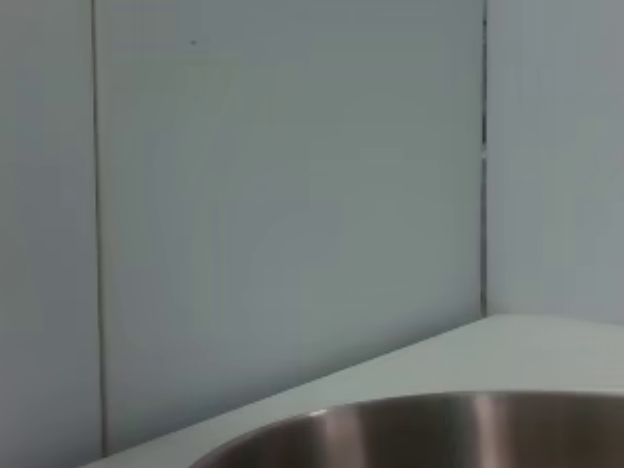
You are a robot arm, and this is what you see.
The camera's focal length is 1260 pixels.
The point at (x=398, y=44) or the point at (x=244, y=94): which one is farther away from the camera?
the point at (x=398, y=44)
The point at (x=244, y=456) or the point at (x=589, y=256): which one is farther away from the camera?
the point at (x=589, y=256)
The point at (x=417, y=408) or the point at (x=400, y=392): which one is farther away from the camera?
the point at (x=400, y=392)
